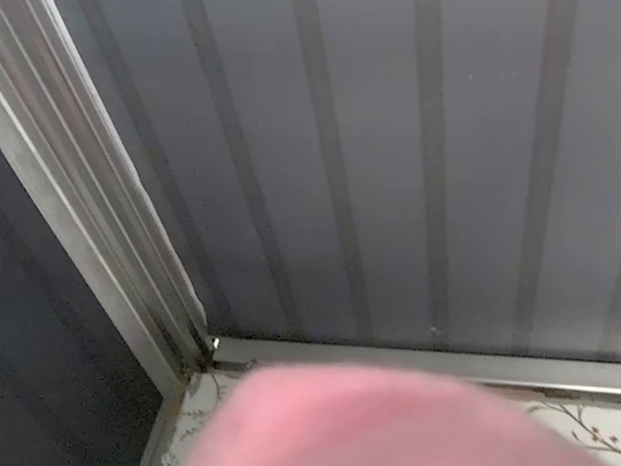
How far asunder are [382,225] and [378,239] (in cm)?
1.1

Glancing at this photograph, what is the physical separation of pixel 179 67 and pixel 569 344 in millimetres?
310

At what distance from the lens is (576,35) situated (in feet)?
0.904

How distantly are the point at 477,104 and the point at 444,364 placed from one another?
0.643ft

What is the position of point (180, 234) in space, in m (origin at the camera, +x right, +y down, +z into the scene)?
(-0.092, 0.003, 0.425)

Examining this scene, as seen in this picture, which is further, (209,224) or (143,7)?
(209,224)

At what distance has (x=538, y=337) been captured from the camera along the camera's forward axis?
1.383 feet

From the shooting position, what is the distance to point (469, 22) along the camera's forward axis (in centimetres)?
28.2

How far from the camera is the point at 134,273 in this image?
0.422 m

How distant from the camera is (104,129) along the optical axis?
1.197ft

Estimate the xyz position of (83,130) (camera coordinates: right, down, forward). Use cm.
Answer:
(-13.4, -5.5, 35.7)

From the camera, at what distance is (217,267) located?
1.448 feet

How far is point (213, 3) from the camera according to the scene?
30.2 centimetres

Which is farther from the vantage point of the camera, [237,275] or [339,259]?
[237,275]

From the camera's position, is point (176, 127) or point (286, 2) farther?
point (176, 127)

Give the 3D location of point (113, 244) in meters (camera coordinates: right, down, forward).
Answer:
(-0.132, 0.009, 0.401)

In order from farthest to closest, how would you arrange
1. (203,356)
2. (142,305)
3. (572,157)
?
1. (203,356)
2. (142,305)
3. (572,157)

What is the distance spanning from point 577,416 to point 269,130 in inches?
9.94

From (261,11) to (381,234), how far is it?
0.148 meters

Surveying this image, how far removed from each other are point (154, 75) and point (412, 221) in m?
0.169

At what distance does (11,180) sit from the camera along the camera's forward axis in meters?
0.340

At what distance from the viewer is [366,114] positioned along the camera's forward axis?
0.326m

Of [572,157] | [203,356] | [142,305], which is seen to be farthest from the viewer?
[203,356]
